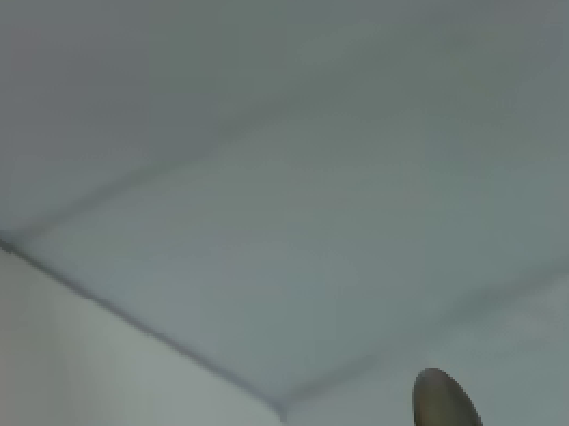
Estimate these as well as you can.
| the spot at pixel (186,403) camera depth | 30.2 in |
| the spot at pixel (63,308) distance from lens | 25.9 in |
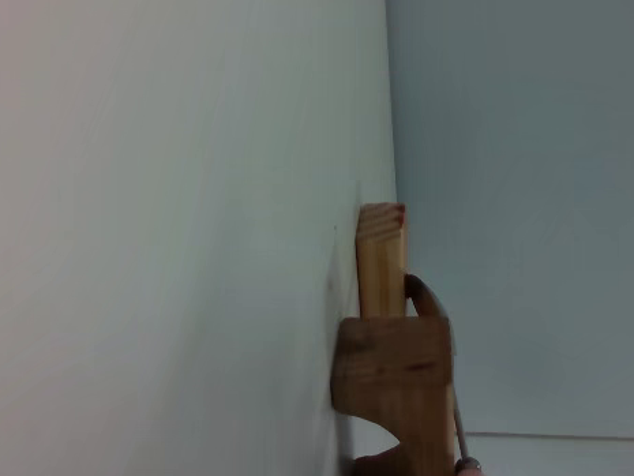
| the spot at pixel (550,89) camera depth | 18.8 in |
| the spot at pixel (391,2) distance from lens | 18.3 in |
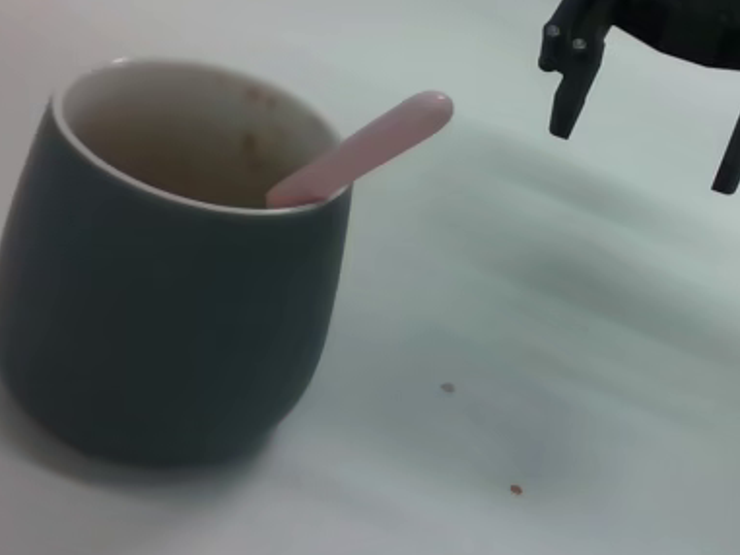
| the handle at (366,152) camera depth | 11.1 in |
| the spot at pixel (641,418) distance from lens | 16.1 in |
